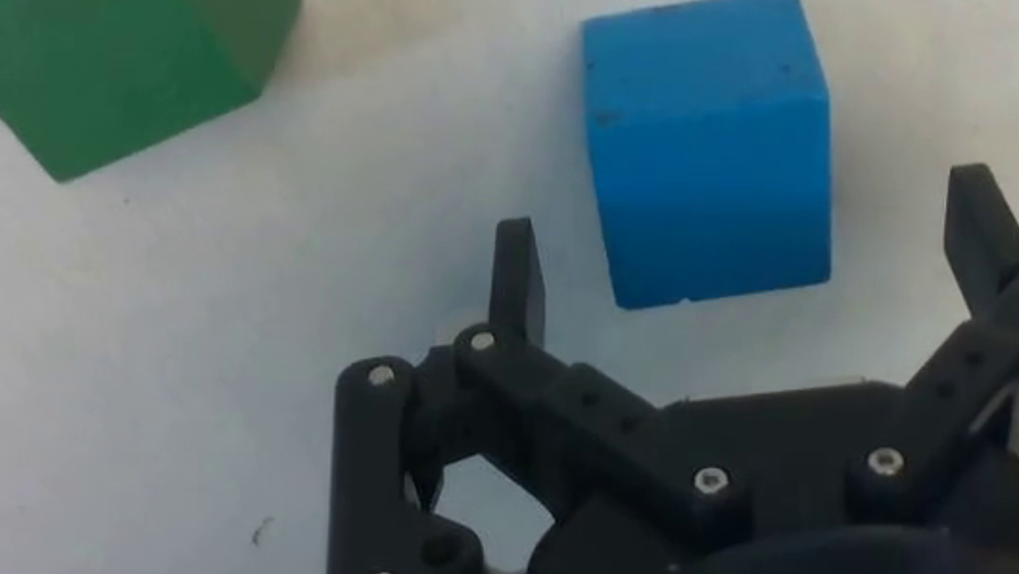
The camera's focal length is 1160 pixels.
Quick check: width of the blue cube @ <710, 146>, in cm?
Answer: Around 4.9 cm, I'd say.
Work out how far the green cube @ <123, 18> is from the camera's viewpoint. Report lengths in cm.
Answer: Looks like 21.7 cm.
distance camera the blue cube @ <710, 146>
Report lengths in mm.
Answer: It's about 238 mm away.
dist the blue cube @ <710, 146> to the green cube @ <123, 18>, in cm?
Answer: Approximately 11.4 cm.
